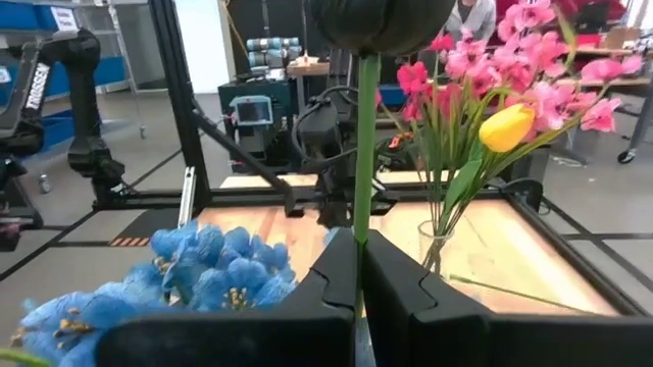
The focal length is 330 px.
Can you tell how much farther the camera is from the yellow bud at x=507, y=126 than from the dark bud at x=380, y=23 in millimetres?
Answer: 205 millimetres
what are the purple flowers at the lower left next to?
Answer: those flowers are blue, not purple, and they're next to the gripper
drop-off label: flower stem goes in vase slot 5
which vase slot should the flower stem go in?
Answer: the flower stem should go in vase slot 5.
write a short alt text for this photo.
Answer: a robot gripper holds a green flower stem above a wooden work surface, with colorful artificial-looking flowers nearby.
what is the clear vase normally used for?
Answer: holding flowers
